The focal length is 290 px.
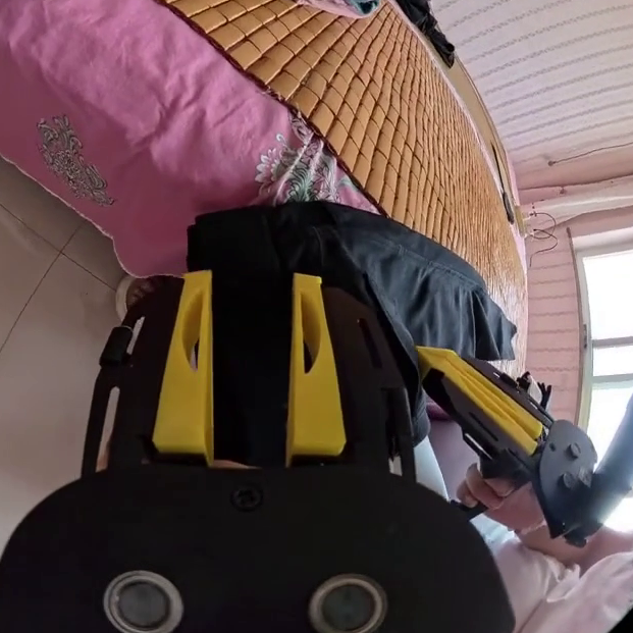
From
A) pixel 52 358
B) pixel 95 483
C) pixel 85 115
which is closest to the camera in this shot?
pixel 95 483

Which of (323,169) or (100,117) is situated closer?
(100,117)

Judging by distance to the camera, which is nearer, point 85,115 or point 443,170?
point 85,115

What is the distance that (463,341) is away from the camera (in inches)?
19.34

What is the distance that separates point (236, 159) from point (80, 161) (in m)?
0.175

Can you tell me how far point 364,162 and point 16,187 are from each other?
0.711 m

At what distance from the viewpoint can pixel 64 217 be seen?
0.442 metres

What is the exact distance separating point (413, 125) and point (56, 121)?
522mm

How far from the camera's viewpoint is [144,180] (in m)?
0.200

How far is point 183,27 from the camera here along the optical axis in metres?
0.143

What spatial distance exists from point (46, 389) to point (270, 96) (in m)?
0.701

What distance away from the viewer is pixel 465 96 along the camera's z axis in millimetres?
997

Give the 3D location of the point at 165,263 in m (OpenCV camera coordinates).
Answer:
(-0.194, -0.065, 0.331)

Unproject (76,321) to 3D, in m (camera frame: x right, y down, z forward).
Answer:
(-0.516, 0.031, 0.484)

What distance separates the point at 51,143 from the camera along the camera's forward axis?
0.580 feet

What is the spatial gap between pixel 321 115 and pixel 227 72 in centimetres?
10.2

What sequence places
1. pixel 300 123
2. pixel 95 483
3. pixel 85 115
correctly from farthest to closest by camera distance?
pixel 300 123 > pixel 85 115 > pixel 95 483

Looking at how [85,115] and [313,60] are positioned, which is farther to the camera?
[313,60]

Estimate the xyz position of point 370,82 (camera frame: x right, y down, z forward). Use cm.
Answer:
(9.8, -33.8, 33.4)

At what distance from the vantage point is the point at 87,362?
0.504 meters

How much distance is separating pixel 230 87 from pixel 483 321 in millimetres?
597

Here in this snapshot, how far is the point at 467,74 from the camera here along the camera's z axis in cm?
129.0

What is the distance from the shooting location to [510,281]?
104.9 cm
